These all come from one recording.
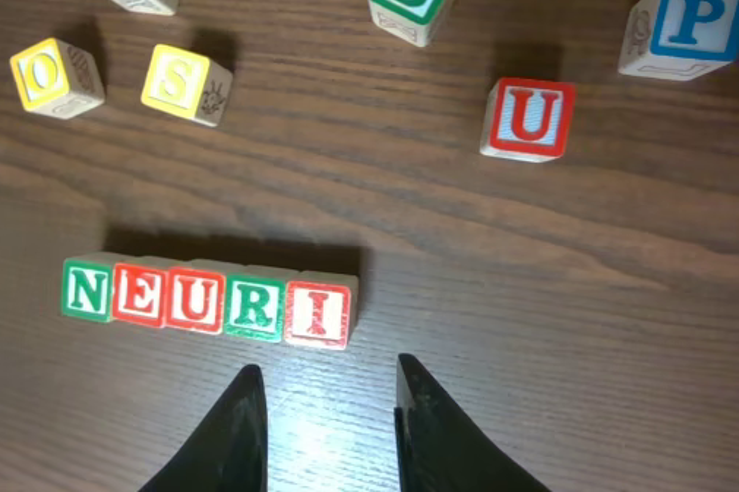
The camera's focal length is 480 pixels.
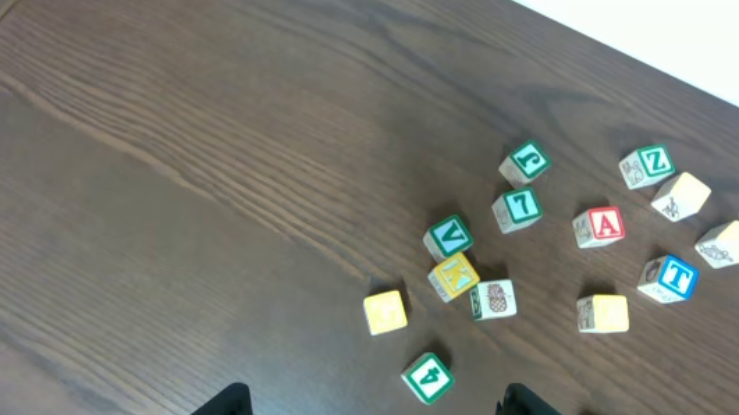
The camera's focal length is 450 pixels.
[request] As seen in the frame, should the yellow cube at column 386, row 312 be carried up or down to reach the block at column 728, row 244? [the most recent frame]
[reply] up
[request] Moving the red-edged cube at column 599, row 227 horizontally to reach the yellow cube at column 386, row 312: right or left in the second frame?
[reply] left
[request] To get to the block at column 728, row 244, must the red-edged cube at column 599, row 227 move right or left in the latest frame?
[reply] right
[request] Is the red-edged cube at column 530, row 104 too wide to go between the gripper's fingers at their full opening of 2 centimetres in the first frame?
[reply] yes
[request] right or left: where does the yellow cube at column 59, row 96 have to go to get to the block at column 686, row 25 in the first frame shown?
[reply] right
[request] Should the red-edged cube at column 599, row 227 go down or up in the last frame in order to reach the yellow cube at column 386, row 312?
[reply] down
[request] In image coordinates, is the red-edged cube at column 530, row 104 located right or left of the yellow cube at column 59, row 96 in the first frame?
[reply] right
